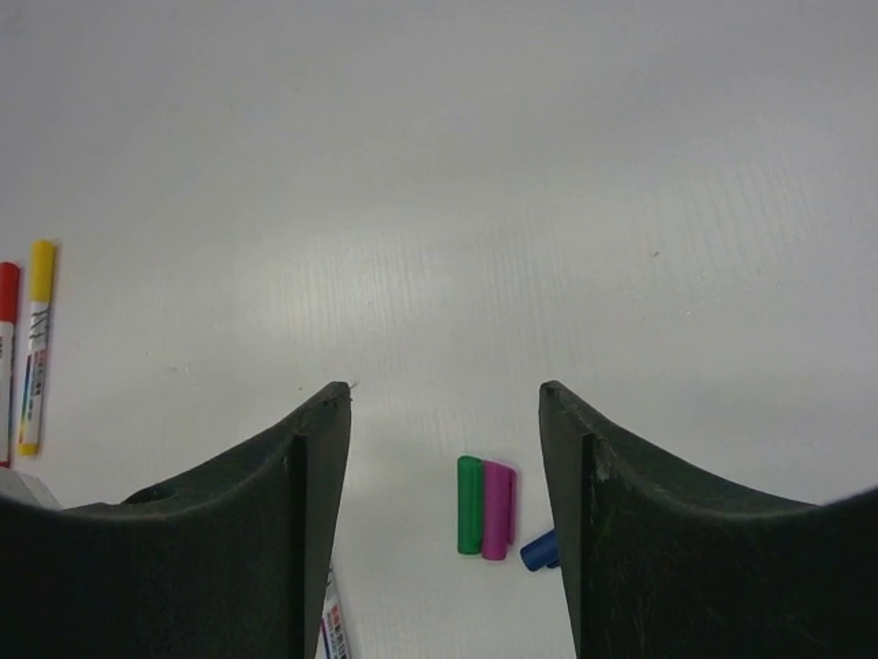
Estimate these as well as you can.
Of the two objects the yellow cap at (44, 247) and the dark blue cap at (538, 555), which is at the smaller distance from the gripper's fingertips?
The dark blue cap
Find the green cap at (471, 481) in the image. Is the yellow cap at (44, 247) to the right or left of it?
Left
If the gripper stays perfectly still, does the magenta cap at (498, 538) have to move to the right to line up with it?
No
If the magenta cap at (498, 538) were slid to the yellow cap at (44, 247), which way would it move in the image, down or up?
Up
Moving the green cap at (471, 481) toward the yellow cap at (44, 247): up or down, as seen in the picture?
Up
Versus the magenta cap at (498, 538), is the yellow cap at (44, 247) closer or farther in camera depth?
Farther
